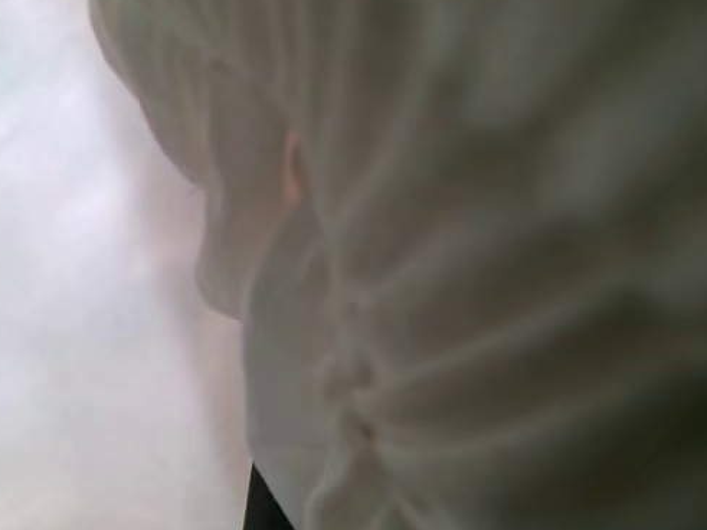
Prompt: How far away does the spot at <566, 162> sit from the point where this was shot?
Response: 3.0 in

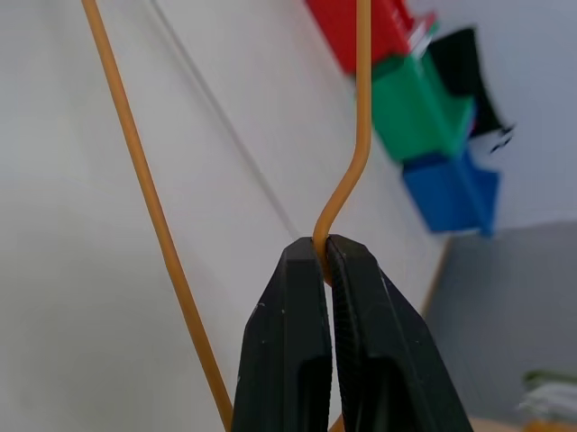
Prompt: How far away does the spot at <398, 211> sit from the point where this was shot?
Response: 17.6 in

